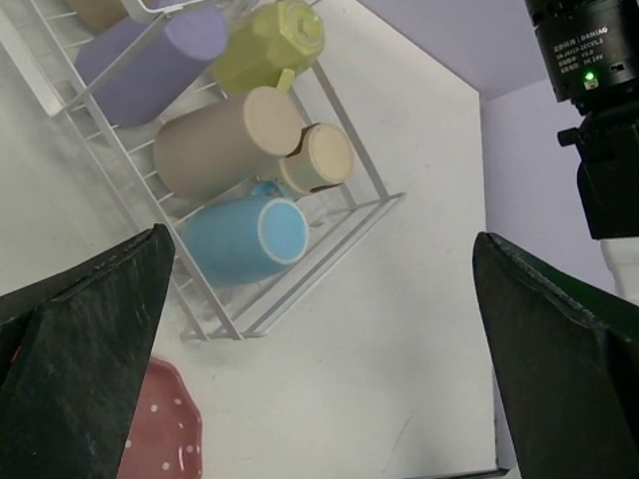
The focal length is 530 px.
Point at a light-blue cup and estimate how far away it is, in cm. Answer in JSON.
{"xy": [244, 241], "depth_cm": 44.0}
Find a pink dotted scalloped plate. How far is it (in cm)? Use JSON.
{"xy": [160, 463], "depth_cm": 46.7}
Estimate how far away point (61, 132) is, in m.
0.481
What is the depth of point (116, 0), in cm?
45.5
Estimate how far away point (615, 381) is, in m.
0.072
